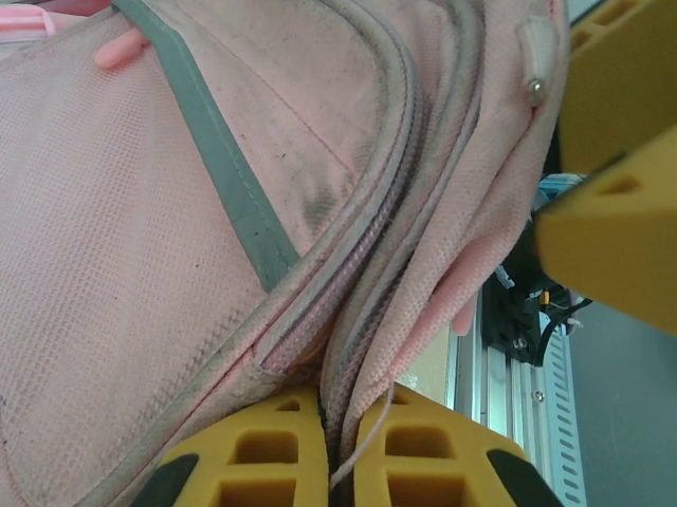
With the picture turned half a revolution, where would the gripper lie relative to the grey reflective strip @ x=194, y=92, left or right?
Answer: left
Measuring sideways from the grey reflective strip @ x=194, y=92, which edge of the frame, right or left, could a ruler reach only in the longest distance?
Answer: right
